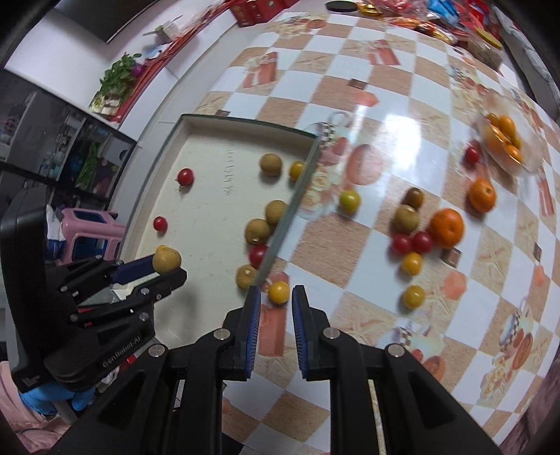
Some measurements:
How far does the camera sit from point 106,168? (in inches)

41.8in

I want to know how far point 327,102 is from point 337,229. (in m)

0.170m

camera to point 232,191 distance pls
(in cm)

24.6cm

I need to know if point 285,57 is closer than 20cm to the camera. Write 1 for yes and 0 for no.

0

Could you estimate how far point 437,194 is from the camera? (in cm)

18.0cm

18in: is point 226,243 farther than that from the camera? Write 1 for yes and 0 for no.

0

